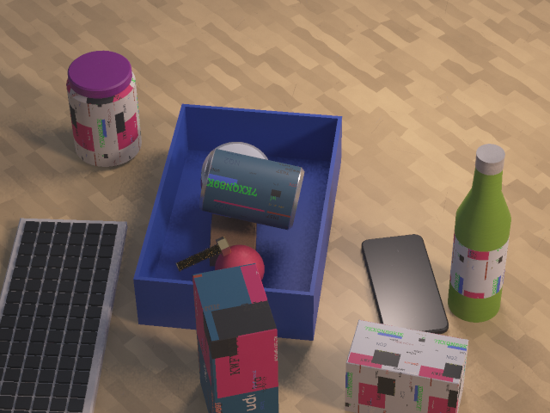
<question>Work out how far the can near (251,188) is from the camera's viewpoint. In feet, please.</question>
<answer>Approximately 5.7ft.</answer>
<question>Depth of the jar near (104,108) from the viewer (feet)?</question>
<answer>Roughly 6.1ft.</answer>
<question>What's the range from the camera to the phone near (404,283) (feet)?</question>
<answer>I'd say 5.8ft.</answer>
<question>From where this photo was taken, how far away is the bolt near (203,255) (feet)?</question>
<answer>Roughly 5.7ft from the viewpoint.</answer>
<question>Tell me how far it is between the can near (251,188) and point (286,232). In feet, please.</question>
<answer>Approximately 0.4ft.</answer>
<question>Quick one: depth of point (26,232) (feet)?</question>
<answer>Looks like 6.0ft.</answer>
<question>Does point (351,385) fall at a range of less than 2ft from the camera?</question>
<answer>No</answer>
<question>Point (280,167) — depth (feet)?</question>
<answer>Somewhere near 5.7ft.</answer>
